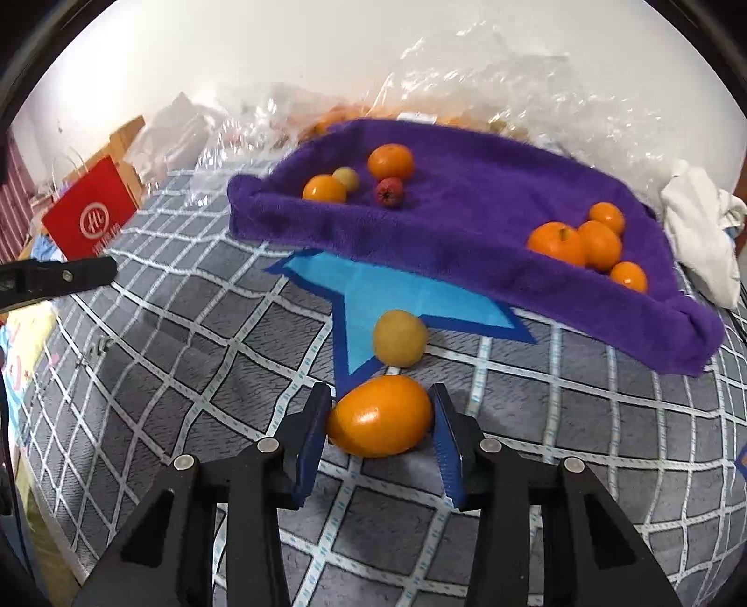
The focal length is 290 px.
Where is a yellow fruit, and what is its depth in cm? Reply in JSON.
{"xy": [400, 338], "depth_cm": 13.1}
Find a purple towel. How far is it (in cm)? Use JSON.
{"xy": [467, 205], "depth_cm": 21.7}
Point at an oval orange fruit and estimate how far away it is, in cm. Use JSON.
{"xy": [379, 422], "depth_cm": 9.7}
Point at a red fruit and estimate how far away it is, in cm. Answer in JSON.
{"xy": [390, 191], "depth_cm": 20.4}
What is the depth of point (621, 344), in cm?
13.2
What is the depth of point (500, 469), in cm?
6.6
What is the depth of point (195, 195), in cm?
27.7
